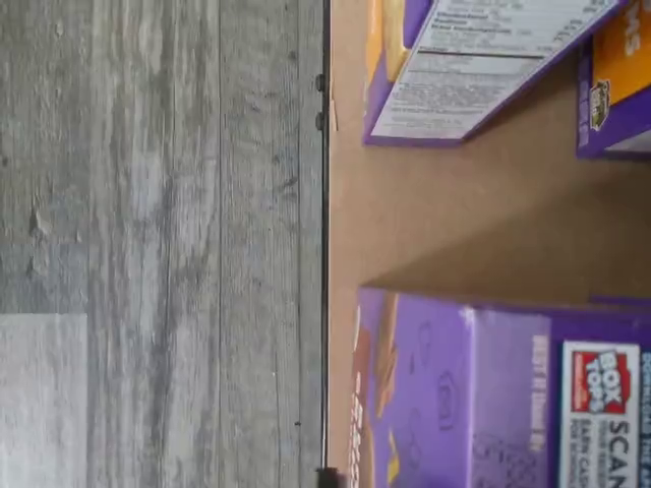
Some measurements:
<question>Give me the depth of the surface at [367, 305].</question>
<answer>From the lens, the surface at [367, 305] is about 23.8 cm away.</answer>
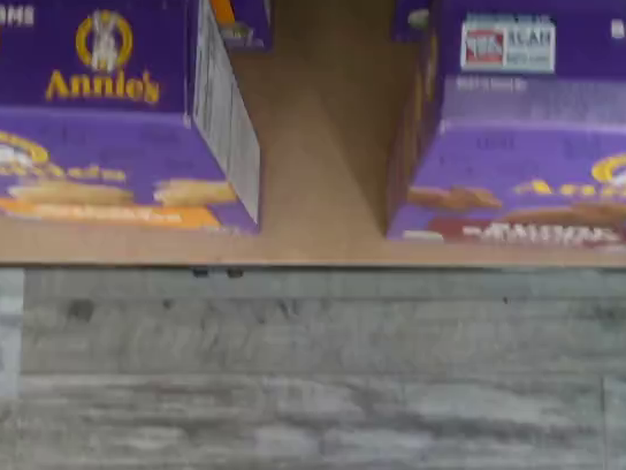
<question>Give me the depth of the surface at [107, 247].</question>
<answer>From the lens, the surface at [107, 247] is about 39.1 cm away.</answer>
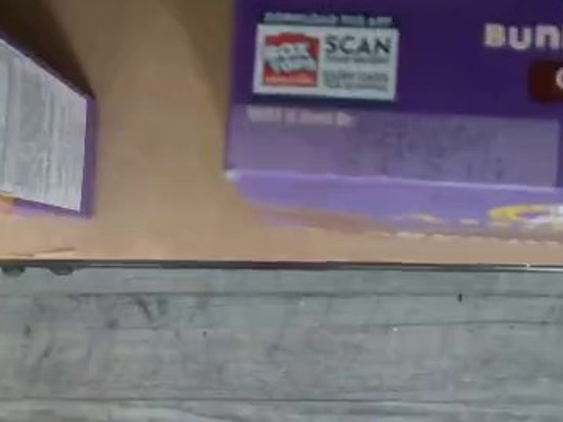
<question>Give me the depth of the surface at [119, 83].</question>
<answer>From the lens, the surface at [119, 83] is about 36.7 cm away.</answer>
